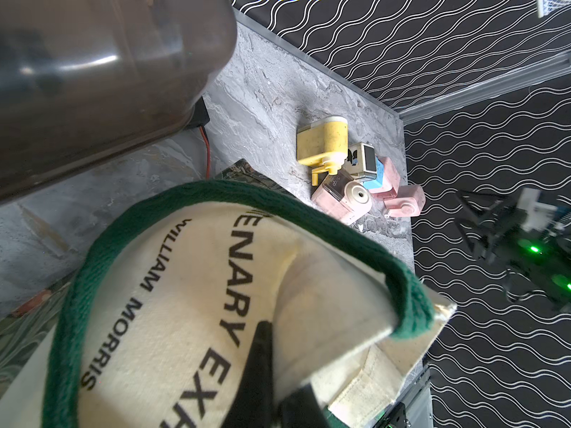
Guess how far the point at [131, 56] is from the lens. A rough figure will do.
7 cm
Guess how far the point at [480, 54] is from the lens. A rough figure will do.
52 cm
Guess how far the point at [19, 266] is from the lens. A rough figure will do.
19 cm
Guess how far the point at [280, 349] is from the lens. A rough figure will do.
8 cm
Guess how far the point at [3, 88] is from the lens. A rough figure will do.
6 cm
